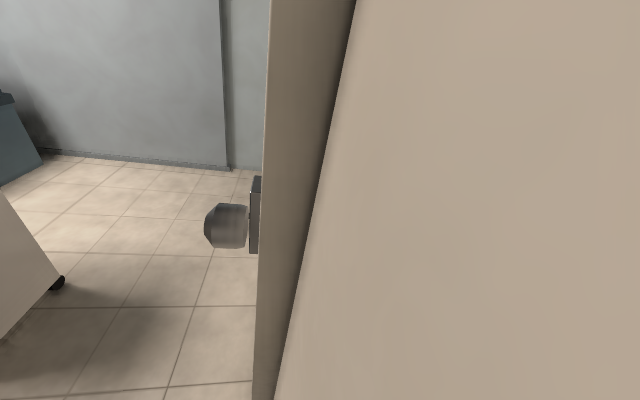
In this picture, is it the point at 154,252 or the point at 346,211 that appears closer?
the point at 346,211

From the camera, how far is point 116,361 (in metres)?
0.928

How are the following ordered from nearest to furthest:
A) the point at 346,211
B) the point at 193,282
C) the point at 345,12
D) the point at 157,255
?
the point at 346,211
the point at 345,12
the point at 193,282
the point at 157,255

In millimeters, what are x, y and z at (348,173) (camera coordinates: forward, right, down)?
(110, 14, -13)

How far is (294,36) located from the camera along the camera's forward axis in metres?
0.136

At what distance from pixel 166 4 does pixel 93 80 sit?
2.699ft

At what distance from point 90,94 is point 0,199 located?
1408mm

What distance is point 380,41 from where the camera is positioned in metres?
0.086

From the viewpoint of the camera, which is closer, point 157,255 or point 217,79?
point 157,255

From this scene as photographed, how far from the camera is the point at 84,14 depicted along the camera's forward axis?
152.8cm

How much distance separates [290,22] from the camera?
0.132 m

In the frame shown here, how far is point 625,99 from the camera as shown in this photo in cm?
2.4

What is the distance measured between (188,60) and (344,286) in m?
2.217

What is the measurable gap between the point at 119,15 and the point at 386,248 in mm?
2389

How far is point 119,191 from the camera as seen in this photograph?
176.1 centimetres

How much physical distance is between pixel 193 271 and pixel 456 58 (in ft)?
5.073

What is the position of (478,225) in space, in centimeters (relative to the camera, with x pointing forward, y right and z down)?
(3.9, 2.7, 0.4)

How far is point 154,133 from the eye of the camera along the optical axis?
2.009 metres

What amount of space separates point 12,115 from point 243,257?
76.51 inches

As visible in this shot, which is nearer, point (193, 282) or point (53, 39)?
point (193, 282)

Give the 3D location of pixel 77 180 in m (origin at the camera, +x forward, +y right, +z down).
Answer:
(1.777, -1.886, -0.152)

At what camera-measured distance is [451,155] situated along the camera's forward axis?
0.152 ft

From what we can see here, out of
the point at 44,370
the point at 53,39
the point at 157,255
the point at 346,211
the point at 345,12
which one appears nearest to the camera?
the point at 346,211
